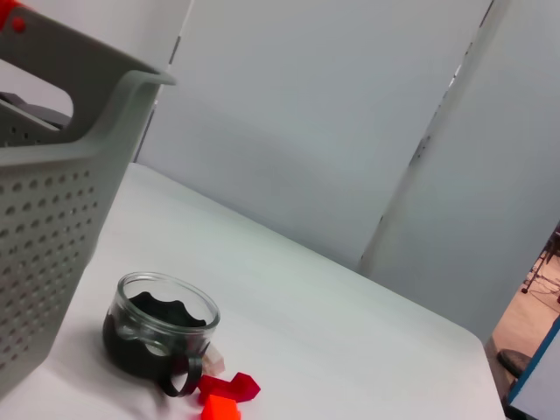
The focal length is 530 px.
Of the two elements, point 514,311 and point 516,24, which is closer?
point 516,24

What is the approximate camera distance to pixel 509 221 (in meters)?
0.80

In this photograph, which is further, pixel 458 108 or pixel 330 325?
pixel 458 108

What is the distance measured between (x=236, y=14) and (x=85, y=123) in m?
0.51

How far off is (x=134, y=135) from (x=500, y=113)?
0.62 metres

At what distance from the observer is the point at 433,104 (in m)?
0.77

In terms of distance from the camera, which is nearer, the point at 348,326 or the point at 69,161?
the point at 69,161

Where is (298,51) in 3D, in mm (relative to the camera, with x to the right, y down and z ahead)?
(37, -239, 787)

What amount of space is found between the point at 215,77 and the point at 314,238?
0.29m

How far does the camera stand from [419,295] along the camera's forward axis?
842mm

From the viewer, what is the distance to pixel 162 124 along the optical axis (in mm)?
845

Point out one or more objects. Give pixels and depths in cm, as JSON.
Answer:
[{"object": "grey-green storage bin", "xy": [52, 219], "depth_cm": 24.8}]

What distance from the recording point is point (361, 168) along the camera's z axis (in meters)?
0.81

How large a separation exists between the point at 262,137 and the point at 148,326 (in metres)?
0.52

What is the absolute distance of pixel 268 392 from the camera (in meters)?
0.41

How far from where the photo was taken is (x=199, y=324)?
39.4 cm

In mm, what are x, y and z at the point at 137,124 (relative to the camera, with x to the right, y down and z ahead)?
(-73, -48, 288)

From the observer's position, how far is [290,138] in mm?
818
